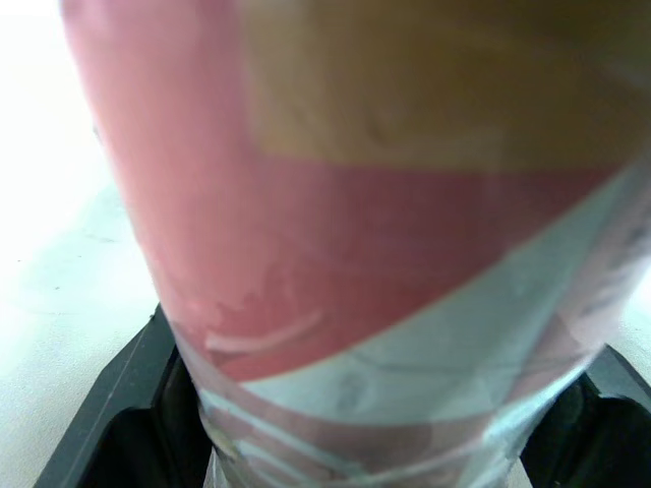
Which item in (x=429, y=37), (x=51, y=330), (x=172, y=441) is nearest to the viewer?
(x=429, y=37)

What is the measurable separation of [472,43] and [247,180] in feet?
0.099

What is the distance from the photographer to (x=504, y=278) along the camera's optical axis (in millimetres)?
55

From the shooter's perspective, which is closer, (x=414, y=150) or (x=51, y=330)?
(x=414, y=150)

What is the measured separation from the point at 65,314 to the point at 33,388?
20 millimetres

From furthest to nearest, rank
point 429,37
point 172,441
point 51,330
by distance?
1. point 51,330
2. point 172,441
3. point 429,37

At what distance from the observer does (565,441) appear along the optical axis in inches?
2.55

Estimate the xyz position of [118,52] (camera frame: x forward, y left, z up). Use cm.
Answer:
(5.1, 2.6, 2.5)

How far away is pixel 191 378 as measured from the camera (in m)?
0.068

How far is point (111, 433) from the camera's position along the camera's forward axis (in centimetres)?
5.8

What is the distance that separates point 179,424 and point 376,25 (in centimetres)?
6.5

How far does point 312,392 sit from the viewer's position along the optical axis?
0.192 ft

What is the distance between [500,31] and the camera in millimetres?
43

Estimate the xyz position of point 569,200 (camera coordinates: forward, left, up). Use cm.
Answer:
(5.3, -3.2, 0.6)

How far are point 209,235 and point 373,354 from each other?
0.028m

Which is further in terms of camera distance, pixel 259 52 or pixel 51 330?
pixel 51 330

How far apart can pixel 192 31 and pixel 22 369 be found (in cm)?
9.3

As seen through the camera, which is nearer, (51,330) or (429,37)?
(429,37)

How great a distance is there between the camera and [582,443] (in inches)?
2.49

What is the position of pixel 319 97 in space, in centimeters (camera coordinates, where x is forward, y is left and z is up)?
(4.5, 0.1, 1.7)

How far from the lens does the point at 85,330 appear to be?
0.335ft

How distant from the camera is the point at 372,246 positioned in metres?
0.051
